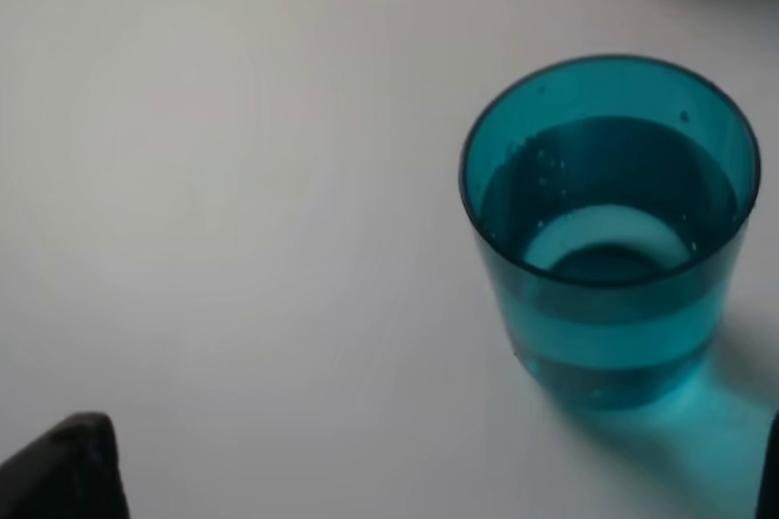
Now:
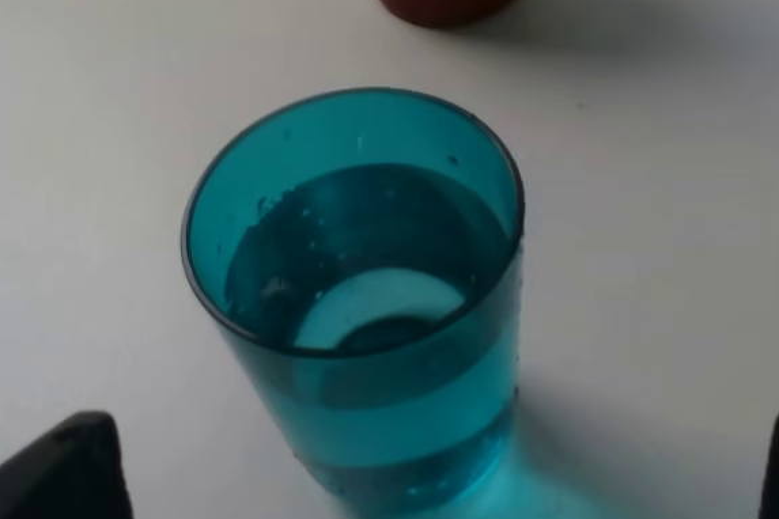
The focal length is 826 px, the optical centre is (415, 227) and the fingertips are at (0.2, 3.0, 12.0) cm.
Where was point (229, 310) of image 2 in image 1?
[484, 230]
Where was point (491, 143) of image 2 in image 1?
[733, 113]
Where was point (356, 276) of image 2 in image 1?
[579, 209]
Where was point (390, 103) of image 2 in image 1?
[635, 69]
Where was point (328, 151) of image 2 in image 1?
[570, 105]
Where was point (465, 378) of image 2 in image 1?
[679, 314]
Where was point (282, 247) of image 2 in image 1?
[520, 182]
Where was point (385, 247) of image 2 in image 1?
[609, 187]
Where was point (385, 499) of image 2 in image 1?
[588, 395]
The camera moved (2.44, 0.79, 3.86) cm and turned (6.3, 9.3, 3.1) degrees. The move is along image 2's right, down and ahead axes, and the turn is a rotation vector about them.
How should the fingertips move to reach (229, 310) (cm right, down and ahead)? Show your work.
Same point in image 1: (484, 230)
Lens distortion: small
Without the rotation = (484, 230) rotated by (-6.3, -9.3, -3.1) degrees = (352, 321)
Shift in x = 352 - 229 = 123 px
Pixels from centre = 352 - 415 = -63 px
Depth = (focal length * move right - pixels from centre * move ahead) / shift = (826 * 2.44 - (-63) * 3.86) / 123 = (2015.44 - (-243.18)) / 123 = 2258.62 / 123 = 18.4 cm
Right of the camera = (x - centre x) * depth / focal length = (229 - 415) * 18.4 / 826 = -4.1 cm
Down from the camera = (y - centre y) * depth / focal length = (310 - 227) * 18.4 / 826 = 1.8 cm
Offset = (right, down, depth) - fingertips = (-4.1, 1.8, 18.4) - (0.2, 3.0, 12.0) = (-4.3, -1.2, 6.4) cm
Between the fingers? no
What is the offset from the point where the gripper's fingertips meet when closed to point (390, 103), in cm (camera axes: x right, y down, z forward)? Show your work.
Same point in image 1: (635, 69)
Lens distortion: small
Without the rotation = (635, 69) rotated by (-6.3, -9.3, -3.1) degrees = (488, 157)
Shift in x = 488 - 390 = 98 px
Pixels from centre = 488 - 415 = 73 px
Depth = (focal length * move right - pixels from centre * move ahead) / shift = (826 * 2.44 - 73 * 3.86) / 98 = (2015.44 - 281.78) / 98 = 1733.66 / 98 = 17.7 cm
Right of the camera = (x - centre x) * depth / focal length = (390 - 415) * 17.7 / 826 = -0.5 cm
Down from the camera = (y - centre y) * depth / focal length = (103 - 227) * 17.7 / 826 = -2.7 cm
Offset = (right, down, depth) - fingertips = (-0.5, -2.7, 17.7) - (0.2, 3.0, 12.0) = (-0.7, -5.7, 5.7) cm
Between the fingers? no
